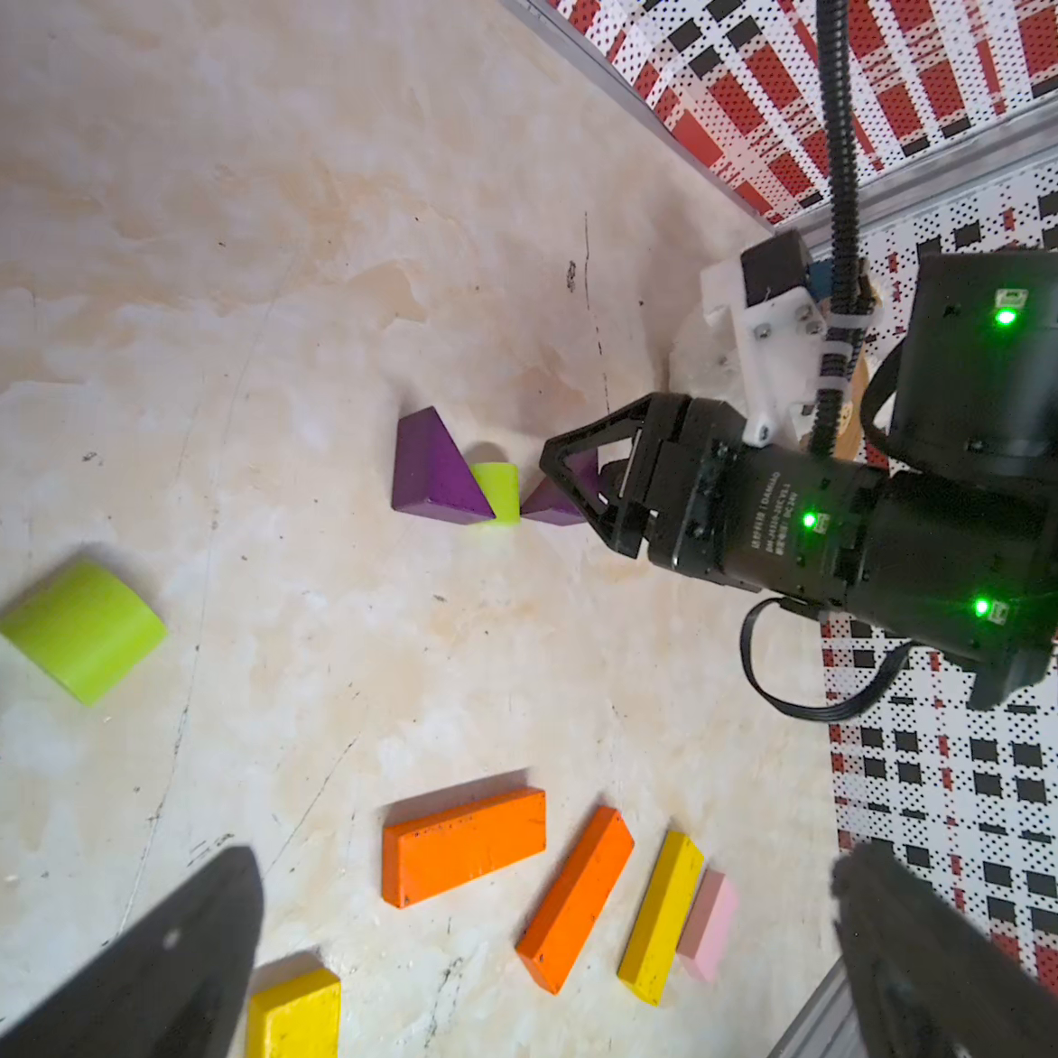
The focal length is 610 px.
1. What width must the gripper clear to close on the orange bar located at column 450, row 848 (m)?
about 0.033 metres
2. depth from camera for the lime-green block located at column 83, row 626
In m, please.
about 0.187 metres
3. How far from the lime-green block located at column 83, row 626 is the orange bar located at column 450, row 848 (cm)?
about 17.3 centimetres
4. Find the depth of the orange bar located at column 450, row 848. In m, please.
about 0.279 metres
